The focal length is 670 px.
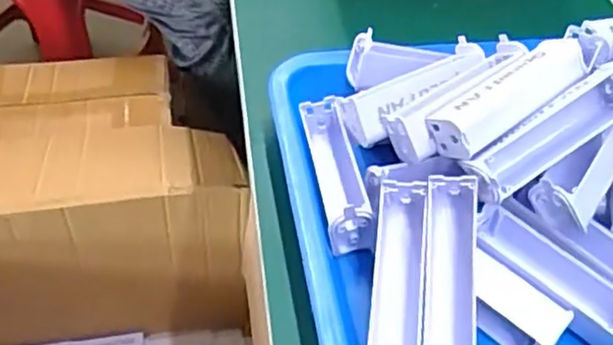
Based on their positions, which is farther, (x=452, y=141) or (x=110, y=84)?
(x=110, y=84)

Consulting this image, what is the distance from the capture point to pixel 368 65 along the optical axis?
1.492 feet

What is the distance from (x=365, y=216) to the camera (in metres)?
0.369

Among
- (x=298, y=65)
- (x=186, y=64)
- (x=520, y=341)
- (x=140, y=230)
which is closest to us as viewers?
(x=520, y=341)

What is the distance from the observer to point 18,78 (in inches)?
42.40

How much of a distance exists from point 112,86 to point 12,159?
0.198 meters

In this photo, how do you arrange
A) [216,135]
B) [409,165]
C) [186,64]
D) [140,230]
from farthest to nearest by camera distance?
[186,64], [216,135], [140,230], [409,165]

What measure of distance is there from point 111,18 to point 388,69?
1.247m

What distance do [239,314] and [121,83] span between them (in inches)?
15.69

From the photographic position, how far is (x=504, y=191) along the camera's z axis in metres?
0.363

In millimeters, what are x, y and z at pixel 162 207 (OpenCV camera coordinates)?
(-178, 42, 838)

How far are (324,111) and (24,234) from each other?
1.810ft

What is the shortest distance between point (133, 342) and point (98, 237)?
26.0 cm

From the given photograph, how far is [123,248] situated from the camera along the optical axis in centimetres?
87.6

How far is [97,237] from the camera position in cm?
85.6

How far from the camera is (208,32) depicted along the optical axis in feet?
3.402

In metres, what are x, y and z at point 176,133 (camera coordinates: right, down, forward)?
(-0.188, -0.057, 0.976)

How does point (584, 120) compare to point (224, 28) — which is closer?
point (584, 120)

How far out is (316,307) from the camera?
341 millimetres

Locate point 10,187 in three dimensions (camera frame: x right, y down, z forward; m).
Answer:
(-0.365, 0.018, 0.847)

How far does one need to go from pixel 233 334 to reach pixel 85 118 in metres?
0.396

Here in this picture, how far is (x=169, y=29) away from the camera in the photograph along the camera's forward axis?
1.077m
